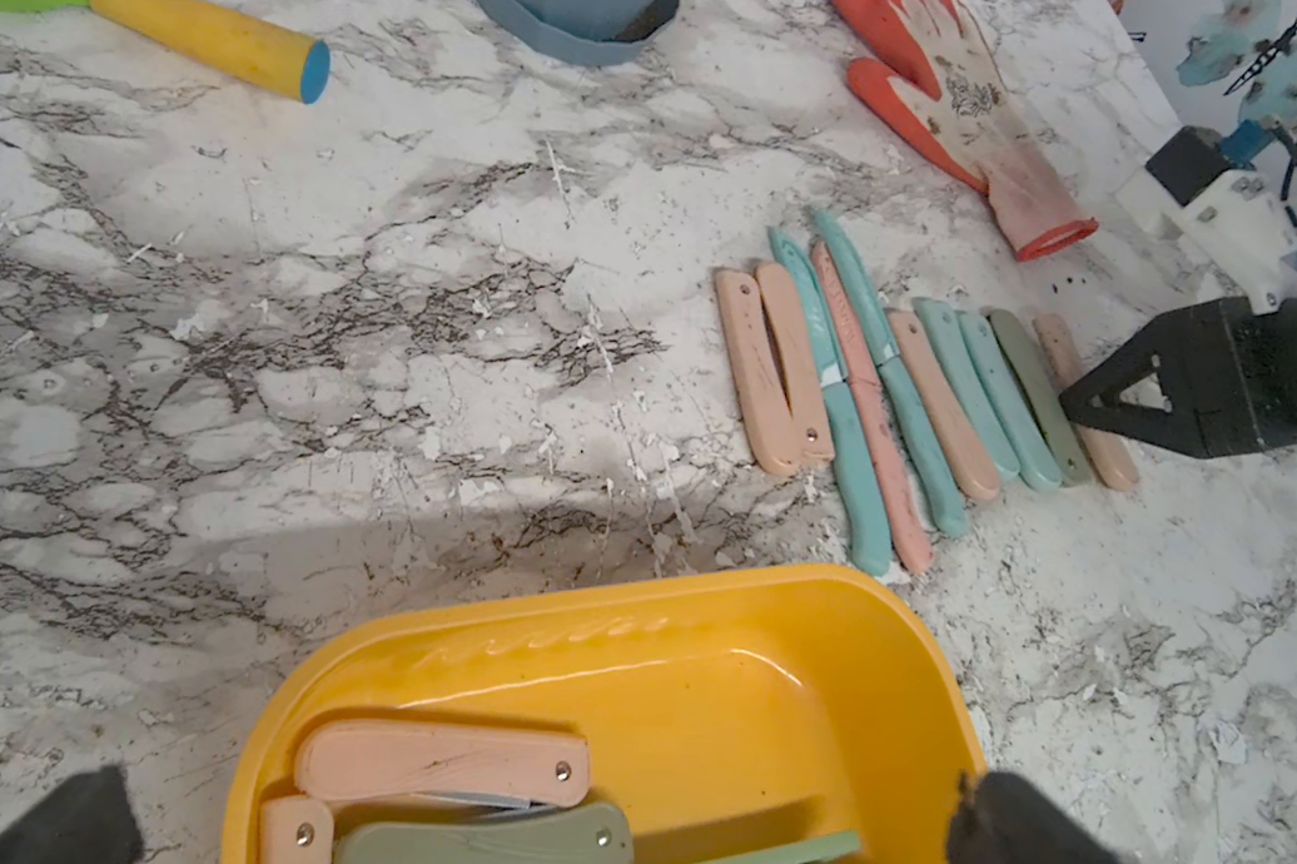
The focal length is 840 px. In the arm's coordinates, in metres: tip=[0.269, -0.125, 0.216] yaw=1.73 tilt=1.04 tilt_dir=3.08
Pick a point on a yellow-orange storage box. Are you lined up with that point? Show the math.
Yellow-orange storage box: pixel (677, 686)
Going straight down, the gripper lands at: (297, 843)
Offset right in the picture ≈ 0.139 m
Offset up in the picture ≈ 0.050 m
Picture right, in the arm's axes = (cos(yaw), sin(yaw)) = (cos(1.73), sin(1.73)) = (-0.159, 0.987)
Picture up, in the arm's axes = (-sin(yaw), cos(yaw)) = (-0.987, -0.159)
Move = offset right · picture right + offset up · picture up = 0.139 · (-0.159, 0.987) + 0.050 · (-0.987, -0.159) = (-0.071, 0.129) m
Goal = tip + move = (0.269, -0.125) + (-0.071, 0.129) = (0.198, 0.004) m
Length of the move = √((-0.071)² + 0.129²) = 0.147 m
Lined up (within 0.02 m)? 0.147 ≥ 0.02, so no
